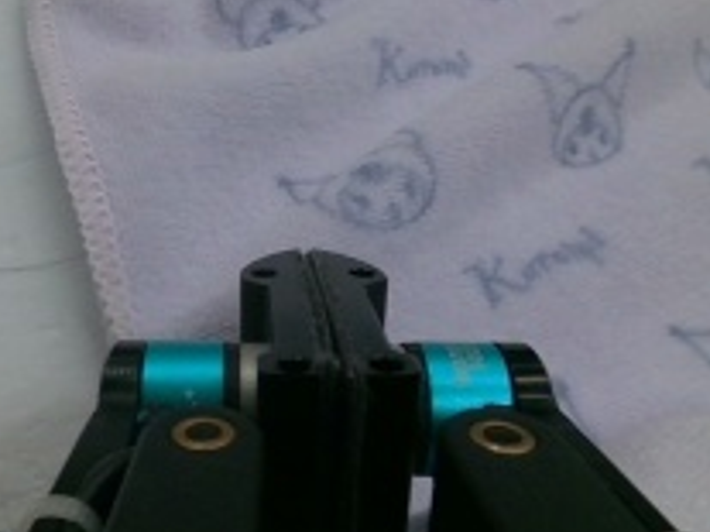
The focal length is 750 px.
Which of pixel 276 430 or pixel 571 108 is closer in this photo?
pixel 276 430

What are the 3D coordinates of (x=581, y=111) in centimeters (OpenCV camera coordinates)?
(4.7, -3.3, 16.9)

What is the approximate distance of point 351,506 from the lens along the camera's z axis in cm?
7.9

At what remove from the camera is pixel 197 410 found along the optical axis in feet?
0.237

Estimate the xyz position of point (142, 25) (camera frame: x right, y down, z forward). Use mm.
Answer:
(-41, -46, 139)

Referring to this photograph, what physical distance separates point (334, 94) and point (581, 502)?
96mm

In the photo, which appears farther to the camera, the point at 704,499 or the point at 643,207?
the point at 643,207

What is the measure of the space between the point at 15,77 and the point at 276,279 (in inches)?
3.04

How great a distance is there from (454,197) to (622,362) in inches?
1.51

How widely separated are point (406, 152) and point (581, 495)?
8.2 centimetres

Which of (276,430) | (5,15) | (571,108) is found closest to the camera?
(276,430)

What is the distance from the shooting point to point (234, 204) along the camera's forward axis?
11.8 centimetres

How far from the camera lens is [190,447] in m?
0.067

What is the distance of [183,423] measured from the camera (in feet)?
0.229

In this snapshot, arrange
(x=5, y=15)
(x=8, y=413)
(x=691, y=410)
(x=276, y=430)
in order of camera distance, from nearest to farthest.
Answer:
(x=276, y=430), (x=8, y=413), (x=691, y=410), (x=5, y=15)

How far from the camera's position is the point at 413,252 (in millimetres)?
126

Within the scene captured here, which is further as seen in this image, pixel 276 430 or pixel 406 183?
pixel 406 183

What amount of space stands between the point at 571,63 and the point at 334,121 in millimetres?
65

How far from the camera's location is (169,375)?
7.8cm

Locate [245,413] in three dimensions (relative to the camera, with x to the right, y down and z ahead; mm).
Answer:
(-12, 16, 78)

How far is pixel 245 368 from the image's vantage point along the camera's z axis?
80mm

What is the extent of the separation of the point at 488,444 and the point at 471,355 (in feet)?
0.050

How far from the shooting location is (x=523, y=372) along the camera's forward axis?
0.281ft
